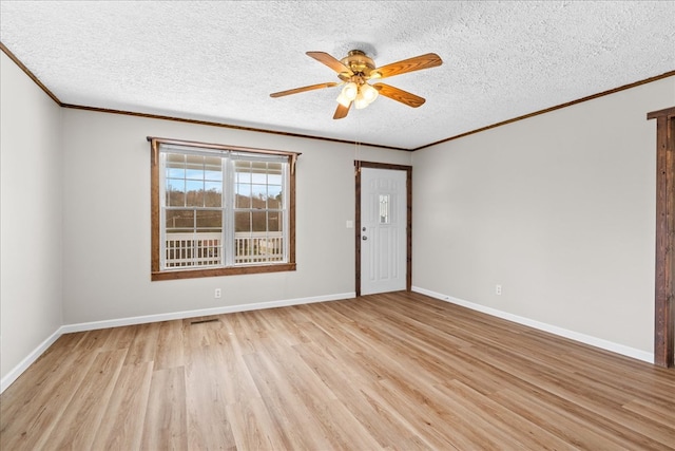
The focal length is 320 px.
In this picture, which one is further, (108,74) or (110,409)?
(108,74)

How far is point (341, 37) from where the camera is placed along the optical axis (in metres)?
2.15

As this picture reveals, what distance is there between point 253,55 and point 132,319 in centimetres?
326

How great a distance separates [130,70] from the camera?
2.66 meters

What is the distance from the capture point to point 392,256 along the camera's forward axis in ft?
18.2

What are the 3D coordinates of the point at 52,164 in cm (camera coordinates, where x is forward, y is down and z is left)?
(322, -62, 287)

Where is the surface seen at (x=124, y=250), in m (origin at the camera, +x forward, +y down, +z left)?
(3.73, 0.30, 2.48)

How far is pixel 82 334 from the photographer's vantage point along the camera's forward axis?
3.46m

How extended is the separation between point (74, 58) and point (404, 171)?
4496mm

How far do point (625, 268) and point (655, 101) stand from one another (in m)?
1.48

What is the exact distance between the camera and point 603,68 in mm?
2566

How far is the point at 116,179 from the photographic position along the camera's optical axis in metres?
3.68

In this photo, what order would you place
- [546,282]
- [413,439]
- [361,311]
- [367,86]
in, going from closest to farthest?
[413,439], [367,86], [546,282], [361,311]

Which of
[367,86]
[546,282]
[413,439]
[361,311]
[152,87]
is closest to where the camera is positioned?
[413,439]

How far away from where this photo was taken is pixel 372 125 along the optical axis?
164 inches

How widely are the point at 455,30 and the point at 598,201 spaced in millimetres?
2307

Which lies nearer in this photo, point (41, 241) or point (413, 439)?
point (413, 439)

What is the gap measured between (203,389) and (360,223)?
3.38m

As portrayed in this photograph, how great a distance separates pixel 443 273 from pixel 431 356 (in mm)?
2254

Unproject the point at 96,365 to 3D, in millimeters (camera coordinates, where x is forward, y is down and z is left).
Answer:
(2721, 1194, 2052)

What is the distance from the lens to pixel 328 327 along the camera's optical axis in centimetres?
369

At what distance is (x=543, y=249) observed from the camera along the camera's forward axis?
361 cm

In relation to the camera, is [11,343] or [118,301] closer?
[11,343]
